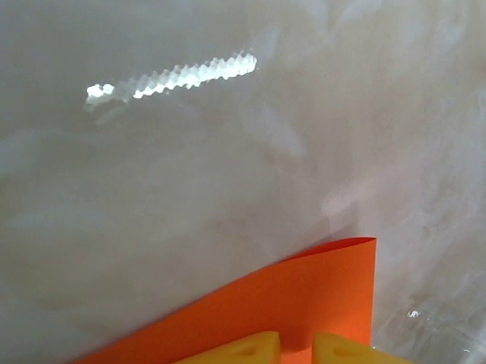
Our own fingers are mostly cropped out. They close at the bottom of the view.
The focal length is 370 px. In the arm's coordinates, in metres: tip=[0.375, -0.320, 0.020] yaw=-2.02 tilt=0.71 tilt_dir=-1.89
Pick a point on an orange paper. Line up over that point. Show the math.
Orange paper: at (315, 291)
Where the gripper would land: (292, 347)
Offset right in the image ≈ 0.006 m
Offset up in the image ≈ 0.014 m
Image right, in the arm's axes = (cos(yaw), sin(yaw)) = (cos(-2.02), sin(-2.02)) = (-0.434, -0.901)
Image up, in the arm's axes = (-sin(yaw), cos(yaw)) = (0.901, -0.434)
Move = offset right × image right + offset up × image up = 0.006 × (-0.434, -0.901) + 0.014 × (0.901, -0.434) = (0.010, -0.011) m
New position = tip + move = (0.375, -0.320) + (0.010, -0.011) = (0.385, -0.331) m
Length of the move = √(0.010² + (-0.011)²) = 0.015 m
Lined up to begin with (within 0.02 m)? 0.015 < 0.02, so yes
